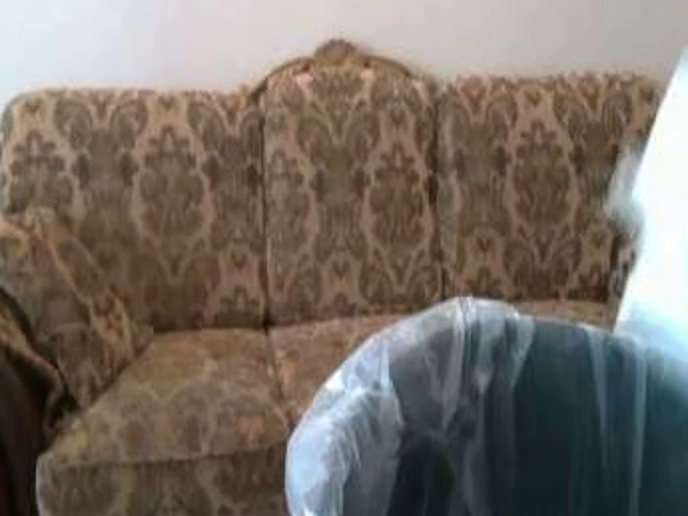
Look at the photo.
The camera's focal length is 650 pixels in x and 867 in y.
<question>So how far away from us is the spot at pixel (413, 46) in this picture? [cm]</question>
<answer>230.4 centimeters</answer>
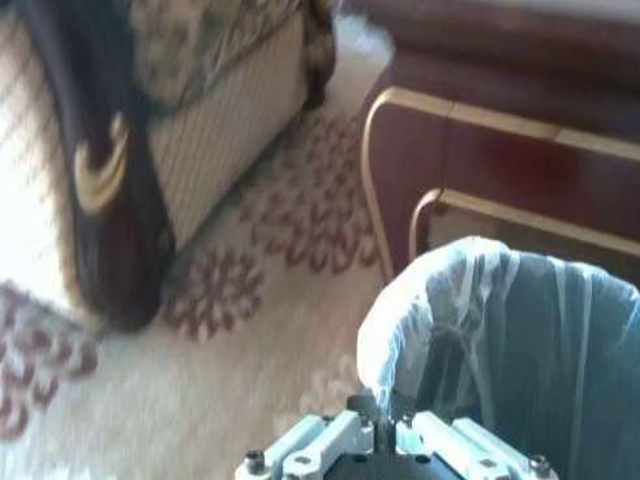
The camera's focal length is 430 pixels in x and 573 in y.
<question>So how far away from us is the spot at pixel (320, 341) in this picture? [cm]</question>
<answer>84.9 centimeters</answer>
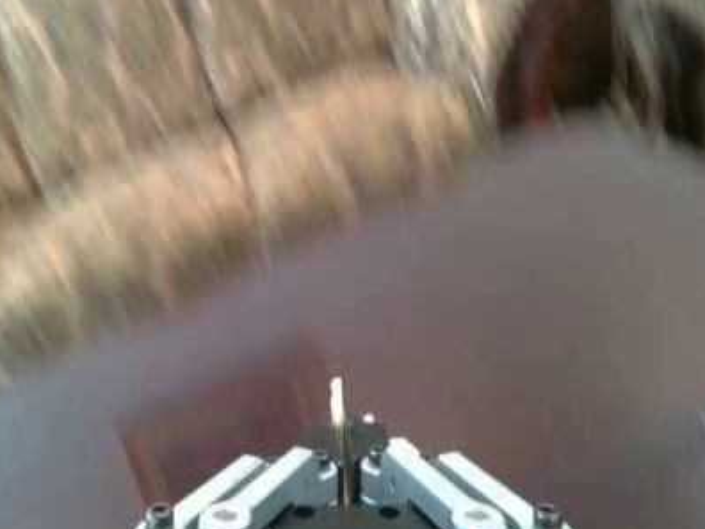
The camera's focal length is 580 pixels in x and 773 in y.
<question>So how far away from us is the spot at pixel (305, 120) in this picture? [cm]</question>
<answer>144.7 centimeters</answer>
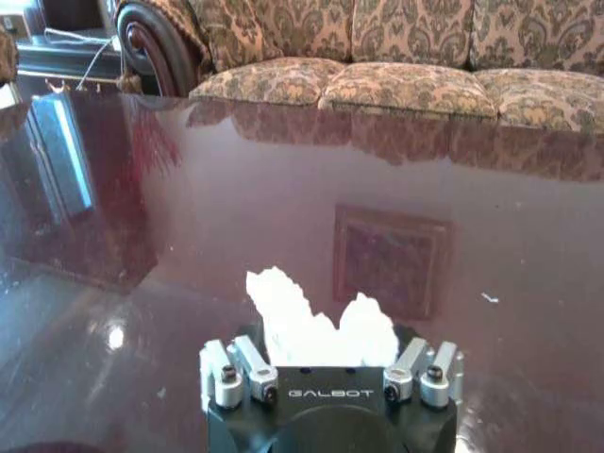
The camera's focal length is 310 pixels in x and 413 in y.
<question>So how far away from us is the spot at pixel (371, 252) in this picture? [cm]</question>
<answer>35.5 centimeters</answer>
